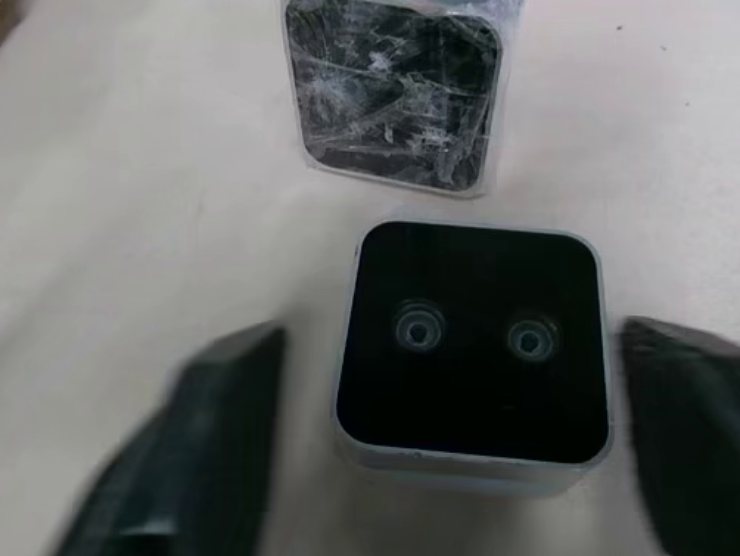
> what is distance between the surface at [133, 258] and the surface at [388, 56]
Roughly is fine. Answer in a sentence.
The segment joining the surface at [133, 258] and the surface at [388, 56] has a length of 69 millimeters.
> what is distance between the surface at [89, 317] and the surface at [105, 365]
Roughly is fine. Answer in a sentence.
The segment joining the surface at [89, 317] and the surface at [105, 365] has a length of 12 millimeters.
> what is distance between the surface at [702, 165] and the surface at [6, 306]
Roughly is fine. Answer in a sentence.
The segment joining the surface at [702, 165] and the surface at [6, 306] has a length of 159 millimeters.
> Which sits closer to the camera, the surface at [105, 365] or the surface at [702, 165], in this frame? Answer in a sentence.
Comparing the surface at [105, 365] and the surface at [702, 165], the smaller distance from the camera belongs to the surface at [105, 365].
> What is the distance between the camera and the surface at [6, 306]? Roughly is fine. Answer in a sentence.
In this image, the depth of the surface at [6, 306] is roughly 123 millimeters.
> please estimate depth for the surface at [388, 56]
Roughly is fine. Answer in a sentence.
The distance between the lens and the surface at [388, 56] is 114 millimeters.
